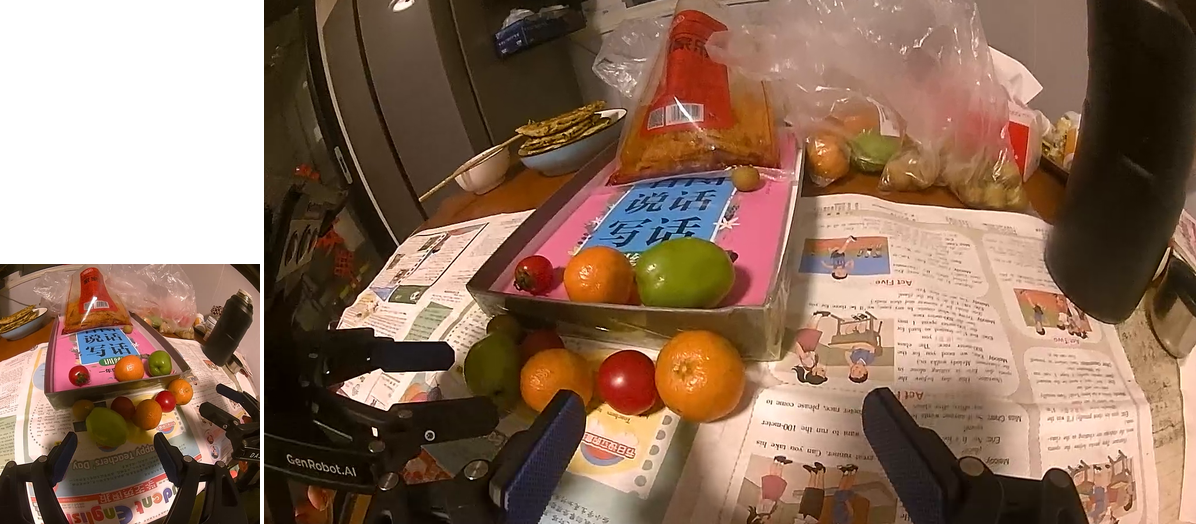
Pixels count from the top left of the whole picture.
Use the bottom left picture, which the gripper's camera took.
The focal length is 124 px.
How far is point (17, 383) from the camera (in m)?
0.171
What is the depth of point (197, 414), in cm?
18.3
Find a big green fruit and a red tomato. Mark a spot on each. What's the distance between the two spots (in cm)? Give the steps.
Big green fruit: at (107, 425), depth ≈ 12.1 cm
Red tomato: at (166, 401), depth ≈ 15.8 cm
Offset in the image plane ≈ 8.0 cm
Depth offset = 15.8 − 12.1 = 3.7 cm
Distance = √(offset in the image plane² + depth offset²) = √(8.0² + 3.7²) = 8.8 cm
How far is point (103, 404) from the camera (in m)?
0.171
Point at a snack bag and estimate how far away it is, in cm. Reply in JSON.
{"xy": [95, 304], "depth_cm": 21.9}
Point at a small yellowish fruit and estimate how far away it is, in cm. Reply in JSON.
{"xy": [127, 329], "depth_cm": 26.0}
